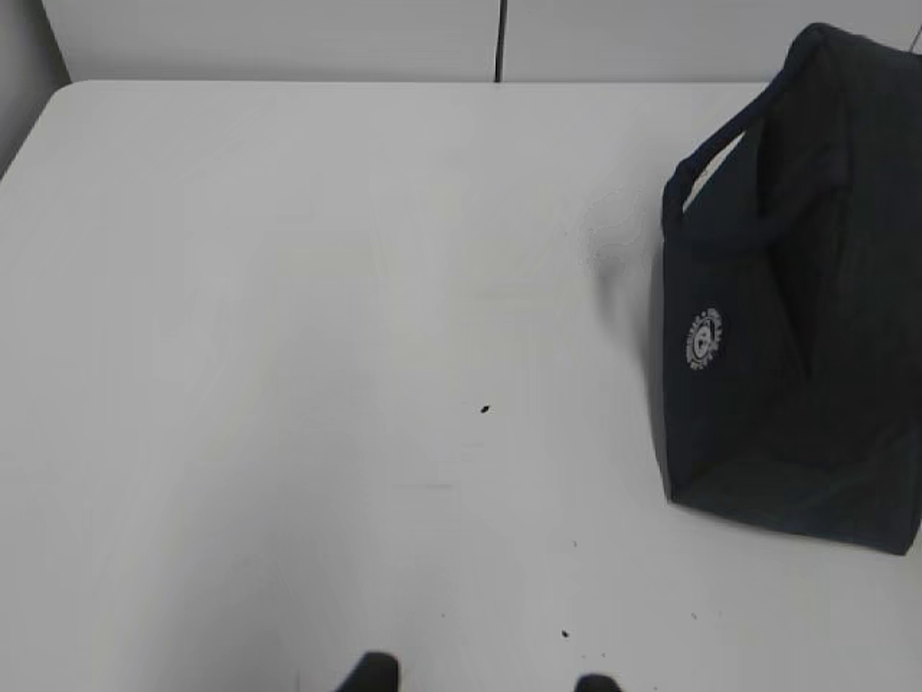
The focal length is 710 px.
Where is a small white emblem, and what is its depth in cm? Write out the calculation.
Pixel: (702, 345)
Endpoints: (703, 312), (703, 368)
Size in the image = 368 − 312 = 56 px
Real size ≈ 3.1 cm
Distance from the camera = focal length × real size / size in the image = 710 × 3.1 / 56 = 39.3 cm
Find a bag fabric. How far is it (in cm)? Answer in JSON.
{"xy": [793, 258], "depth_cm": 31.3}
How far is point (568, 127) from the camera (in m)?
0.604
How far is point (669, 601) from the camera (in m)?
0.350
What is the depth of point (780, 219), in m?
0.323
